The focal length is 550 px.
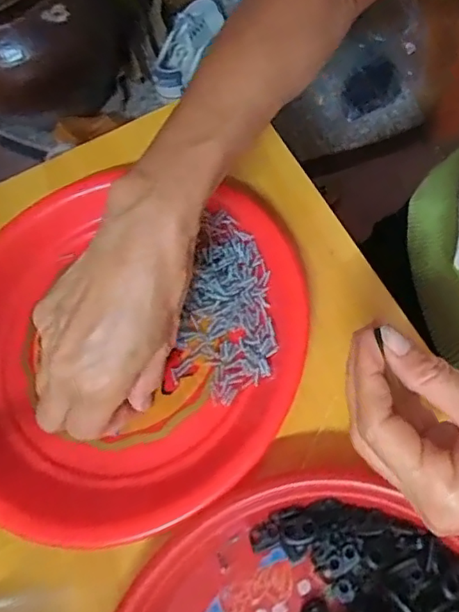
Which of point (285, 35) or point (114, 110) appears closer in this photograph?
point (285, 35)

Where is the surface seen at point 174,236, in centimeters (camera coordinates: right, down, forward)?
(-2.8, -3.8, 28.7)

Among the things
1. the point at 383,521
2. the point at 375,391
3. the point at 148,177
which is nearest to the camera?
the point at 375,391

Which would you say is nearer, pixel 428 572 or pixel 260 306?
pixel 428 572

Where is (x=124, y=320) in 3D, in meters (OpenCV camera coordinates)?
(-0.051, 0.005, 0.288)

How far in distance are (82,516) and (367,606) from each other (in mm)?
159

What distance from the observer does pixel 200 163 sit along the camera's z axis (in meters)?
0.289

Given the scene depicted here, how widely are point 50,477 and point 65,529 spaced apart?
36mm

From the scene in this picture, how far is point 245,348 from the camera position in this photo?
36.6cm

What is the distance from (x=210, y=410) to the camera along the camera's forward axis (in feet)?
1.198

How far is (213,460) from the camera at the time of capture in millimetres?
348

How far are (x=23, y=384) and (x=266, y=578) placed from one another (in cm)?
18.9

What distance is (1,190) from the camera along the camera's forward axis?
0.454 m

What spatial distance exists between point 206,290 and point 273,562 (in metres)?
0.162

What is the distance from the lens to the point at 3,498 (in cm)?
34.7

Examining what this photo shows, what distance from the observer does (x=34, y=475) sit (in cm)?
36.1

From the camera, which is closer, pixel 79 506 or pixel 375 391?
pixel 375 391

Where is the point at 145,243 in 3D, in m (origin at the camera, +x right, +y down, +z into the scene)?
(-0.042, -0.034, 0.285)

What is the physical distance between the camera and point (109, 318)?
11.29 inches

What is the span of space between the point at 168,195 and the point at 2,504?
19.3cm

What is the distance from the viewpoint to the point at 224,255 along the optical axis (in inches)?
15.15

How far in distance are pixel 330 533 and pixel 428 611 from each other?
0.196ft

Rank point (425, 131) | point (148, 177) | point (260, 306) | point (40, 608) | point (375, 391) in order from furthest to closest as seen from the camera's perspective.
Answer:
1. point (425, 131)
2. point (40, 608)
3. point (260, 306)
4. point (148, 177)
5. point (375, 391)
